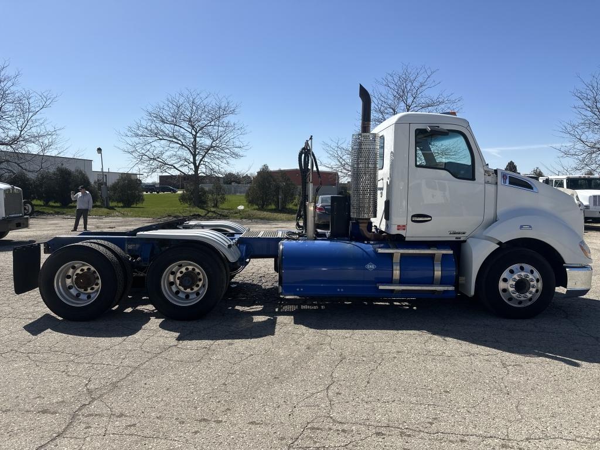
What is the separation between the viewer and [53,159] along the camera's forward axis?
38594 millimetres

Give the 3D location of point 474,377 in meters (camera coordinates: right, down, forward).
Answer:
(1.67, 1.46, 3.90)

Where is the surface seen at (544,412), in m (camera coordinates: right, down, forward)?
(1.97, 1.51, 3.28)

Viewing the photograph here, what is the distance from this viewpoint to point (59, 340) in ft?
15.7

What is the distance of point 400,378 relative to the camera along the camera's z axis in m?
3.87

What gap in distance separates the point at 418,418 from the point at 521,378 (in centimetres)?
136

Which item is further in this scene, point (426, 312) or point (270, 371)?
point (426, 312)

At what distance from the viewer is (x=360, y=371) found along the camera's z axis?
4020 mm

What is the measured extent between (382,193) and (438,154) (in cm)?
94

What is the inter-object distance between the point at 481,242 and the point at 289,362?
319 cm

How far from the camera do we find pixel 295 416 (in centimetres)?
321

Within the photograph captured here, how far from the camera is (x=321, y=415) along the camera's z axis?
322 cm

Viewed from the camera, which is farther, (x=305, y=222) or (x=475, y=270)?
(x=305, y=222)

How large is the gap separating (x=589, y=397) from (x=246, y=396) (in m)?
2.96

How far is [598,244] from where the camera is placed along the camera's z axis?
13422mm

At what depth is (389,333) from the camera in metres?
5.09

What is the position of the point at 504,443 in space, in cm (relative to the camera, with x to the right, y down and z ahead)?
(144, 154, 287)

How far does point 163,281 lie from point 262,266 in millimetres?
4135

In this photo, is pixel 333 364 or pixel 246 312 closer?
pixel 333 364

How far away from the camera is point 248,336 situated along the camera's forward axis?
491 cm

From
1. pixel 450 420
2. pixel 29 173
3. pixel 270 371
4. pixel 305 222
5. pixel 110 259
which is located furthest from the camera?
pixel 29 173

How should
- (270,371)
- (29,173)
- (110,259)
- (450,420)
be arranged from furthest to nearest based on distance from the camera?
(29,173) > (110,259) > (270,371) > (450,420)

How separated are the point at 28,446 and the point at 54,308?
304cm
